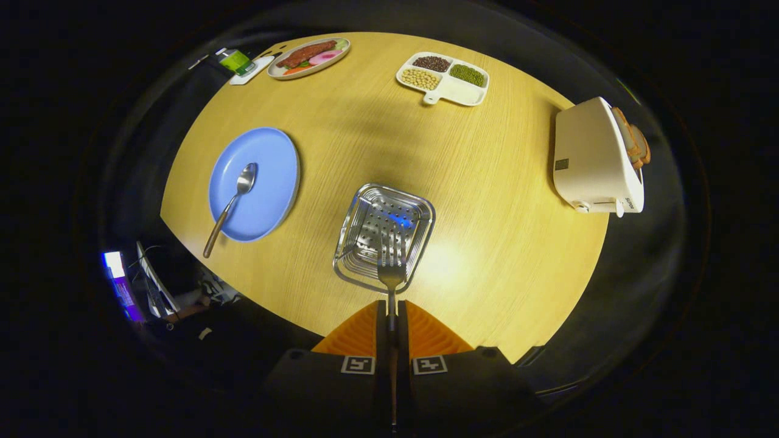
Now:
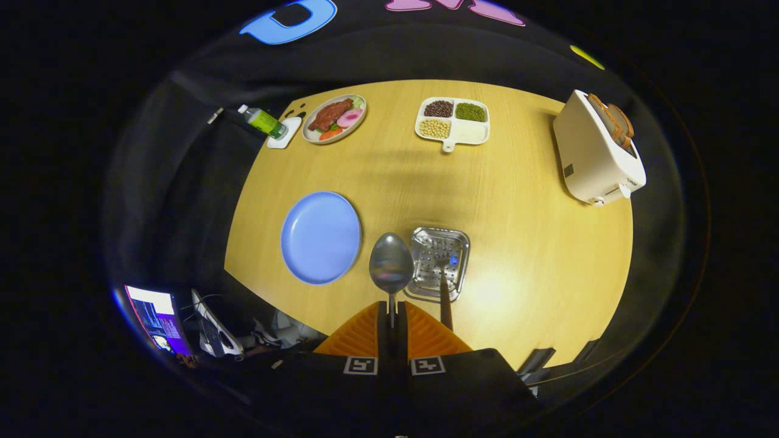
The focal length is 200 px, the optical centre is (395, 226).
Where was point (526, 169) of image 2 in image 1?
[514, 146]
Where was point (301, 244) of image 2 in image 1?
[231, 187]
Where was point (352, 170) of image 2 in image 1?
[307, 107]
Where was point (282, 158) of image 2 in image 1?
[239, 94]
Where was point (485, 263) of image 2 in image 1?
[443, 240]
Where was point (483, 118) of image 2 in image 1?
[481, 83]
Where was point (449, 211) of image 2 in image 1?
[412, 169]
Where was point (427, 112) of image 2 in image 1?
[417, 63]
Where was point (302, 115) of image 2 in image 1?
[277, 55]
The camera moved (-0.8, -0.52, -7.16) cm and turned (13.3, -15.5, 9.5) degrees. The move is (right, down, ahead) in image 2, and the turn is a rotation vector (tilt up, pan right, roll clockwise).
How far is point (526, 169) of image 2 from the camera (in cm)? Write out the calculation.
Match in image 1: (514, 146)
Lens distortion: too large to triangulate
Depth ≈ 31.5 cm
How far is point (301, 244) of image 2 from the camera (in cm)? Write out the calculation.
Match in image 1: (231, 187)
Lens distortion: too large to triangulate
Depth ≈ 41.6 cm
